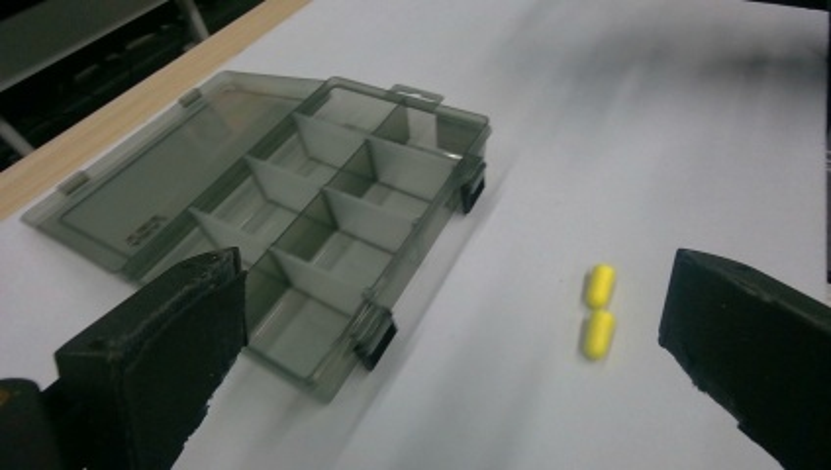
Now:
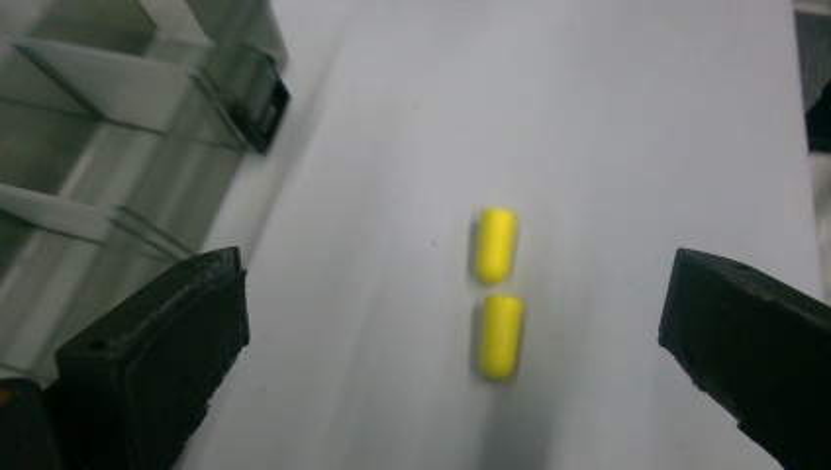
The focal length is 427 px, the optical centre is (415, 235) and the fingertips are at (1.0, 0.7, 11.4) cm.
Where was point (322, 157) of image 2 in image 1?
[498, 222]
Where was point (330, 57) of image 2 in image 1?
[508, 169]
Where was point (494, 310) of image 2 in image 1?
[598, 317]
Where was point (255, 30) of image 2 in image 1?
[480, 149]
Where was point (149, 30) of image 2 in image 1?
[406, 140]
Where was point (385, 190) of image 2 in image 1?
[534, 246]
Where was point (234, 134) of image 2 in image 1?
[455, 200]
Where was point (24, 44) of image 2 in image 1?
[370, 139]
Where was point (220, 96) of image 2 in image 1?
[459, 179]
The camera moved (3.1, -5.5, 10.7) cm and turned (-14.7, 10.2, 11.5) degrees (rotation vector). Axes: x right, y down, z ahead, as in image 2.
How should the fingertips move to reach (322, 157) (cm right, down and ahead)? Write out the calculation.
Same point in image 1: (498, 222)
Lens distortion: small
Without the rotation = (498, 222) rotated by (14.7, -10.2, -11.5) degrees = (407, 101)
Parallax in x = 407 - 322 = 85 px
Pixels from centre = 407 - 415 = -8 px
Depth = (focal length * move right - pixels from centre * move ahead) / parallax = (427 * 3.1 - (-8) * 10.7) / 85 = (1323.7 - (-85.6)) / 85 = 1409.3 / 85 = 16.6 cm
Right of the camera = (x - centre x) * depth / focal length = (322 - 415) * 16.6 / 427 = -3.6 cm
Down from the camera = (y - centre y) * depth / focal length = (157 - 235) * 16.6 / 427 = -3.0 cm
Offset = (right, down, depth) - fingertips = (-3.6, -3.0, 16.6) - (1.0, 0.7, 11.4) = (-4.6, -3.7, 5.2) cm
Would the fingertips close on that exact spot? no
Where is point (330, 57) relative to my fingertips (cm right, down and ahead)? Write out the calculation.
Same point in image 1: (508, 169)
Lens distortion: small
Without the rotation = (508, 169) rotated by (14.7, -10.2, -11.5) degrees = (408, 42)
Parallax in x = 408 - 330 = 78 px
Pixels from centre = 408 - 415 = -7 px
Depth = (focal length * move right - pixels from centre * move ahead) / parallax = (427 * 3.1 - (-7) * 10.7) / 78 = (1323.7 - (-74.9)) / 78 = 1398.6 / 78 = 17.9 cm
Right of the camera = (x - centre x) * depth / focal length = (330 - 415) * 17.9 / 427 = -3.6 cm
Down from the camera = (y - centre y) * depth / focal length = (57 - 235) * 17.9 / 427 = -7.5 cm
Offset = (right, down, depth) - fingertips = (-3.6, -7.5, 17.9) - (1.0, 0.7, 11.4) = (-4.6, -8.2, 6.5) cm
Would the fingertips close on that exact spot? no
